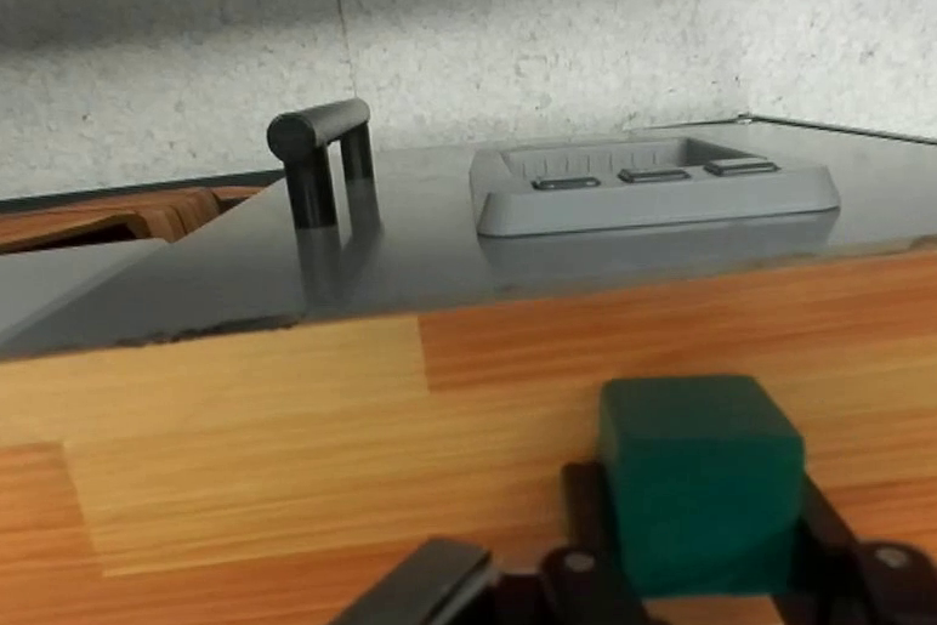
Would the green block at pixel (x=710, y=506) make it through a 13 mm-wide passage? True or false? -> False.
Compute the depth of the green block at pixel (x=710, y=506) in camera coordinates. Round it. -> Roughly 14 cm.
